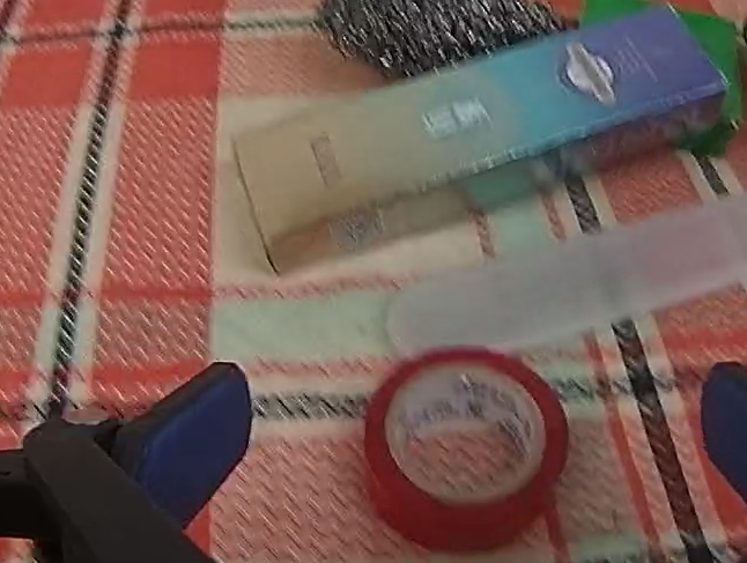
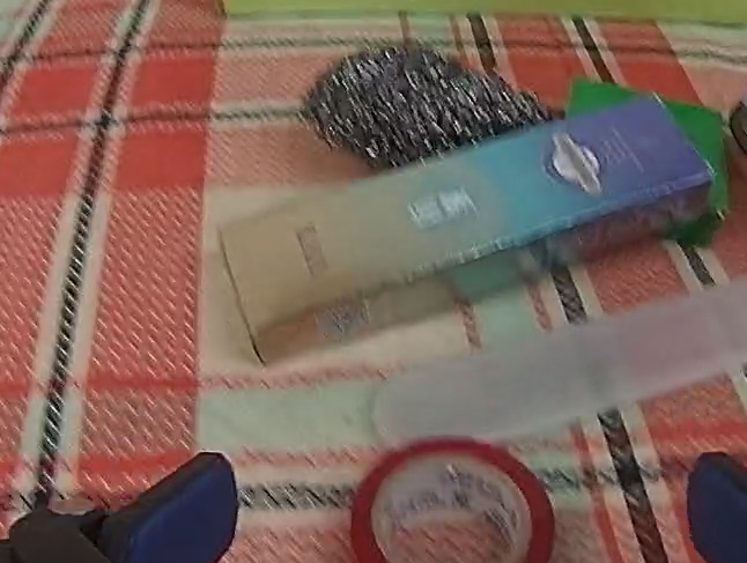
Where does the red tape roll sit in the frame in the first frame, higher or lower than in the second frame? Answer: Higher
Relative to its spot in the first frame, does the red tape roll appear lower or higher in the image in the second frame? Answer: Lower
